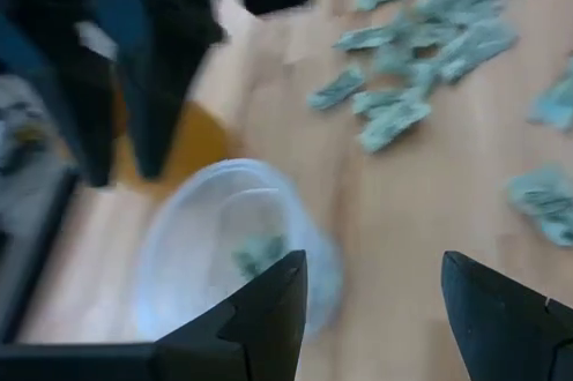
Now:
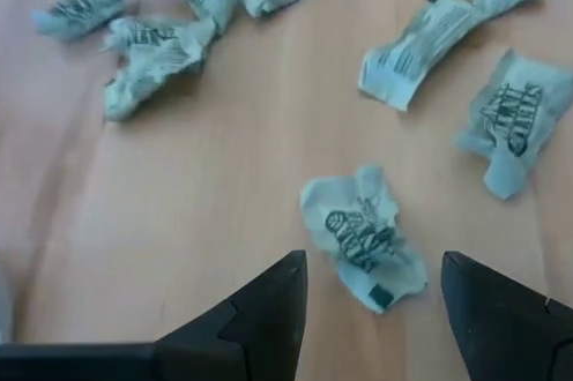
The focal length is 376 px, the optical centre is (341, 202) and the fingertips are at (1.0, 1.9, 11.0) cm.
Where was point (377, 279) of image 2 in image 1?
[565, 227]
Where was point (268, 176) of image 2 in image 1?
[479, 177]
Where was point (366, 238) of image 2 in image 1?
[554, 204]
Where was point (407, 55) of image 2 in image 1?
[567, 94]
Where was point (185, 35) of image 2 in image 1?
[408, 97]
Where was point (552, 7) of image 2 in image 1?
out of view
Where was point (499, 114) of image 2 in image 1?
out of view
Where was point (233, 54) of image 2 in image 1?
[438, 106]
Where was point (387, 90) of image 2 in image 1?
[556, 117]
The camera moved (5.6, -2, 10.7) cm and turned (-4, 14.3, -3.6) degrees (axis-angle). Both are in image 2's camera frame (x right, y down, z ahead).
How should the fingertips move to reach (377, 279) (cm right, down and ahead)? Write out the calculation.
Same point in image 1: (565, 227)
Lens distortion: small
Corrected for the turn = (565, 227) rotated by (4, -14.3, 3.6) degrees = (451, 209)
Parallax in x = 451 − 377 = 74 px
Pixels from centre = 451 − 341 = 110 px
Depth = (focal length × move right − pixels from centre × move ahead) / parallax = (376 × 5.6 − 110 × 10.7) / 74 = (2105.6 − 1177) / 74 = 928.6 / 74 = 12.5 cm
Right of the camera = (x − centre x) × depth / focal length = (377 − 341) × 12.5 / 376 = 1.2 cm
Down from the camera = (y − centre y) × depth / focal length = (279 − 202) × 12.5 / 376 = 2.6 cm
From the fingertips = (right, down, depth) − fingertips = (1.2, 2.6, 12.5) − (1.0, 1.9, 11.0) = (0.2, 0.7, 1.5) cm
Between the fingers? maybe
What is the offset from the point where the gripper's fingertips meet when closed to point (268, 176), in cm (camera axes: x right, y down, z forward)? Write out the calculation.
Same point in image 1: (479, 177)
Lens distortion: small
Corrected for the turn = (479, 177) rotated by (4, -14.3, 3.6) degrees = (382, 158)
Parallax in x = 382 − 268 = 114 px
Pixels from centre = 382 − 341 = 41 px
Depth = (focal length × move right − pixels from centre × move ahead) / parallax = (376 × 5.6 − 41 × 10.7) / 114 = (2105.6 − 438.7) / 114 = 1666.9 / 114 = 14.6 cm
Right of the camera = (x − centre x) × depth / focal length = (268 − 341) × 14.6 / 376 = -2.8 cm
Down from the camera = (y − centre y) × depth / focal length = (176 − 202) × 14.6 / 376 = -1.0 cm
From the fingertips = (right, down, depth) − fingertips = (-2.8, -1.0, 14.6) − (1.0, 1.9, 11.0) = (-3.8, -2.9, 3.6) cm
Between the fingers? no
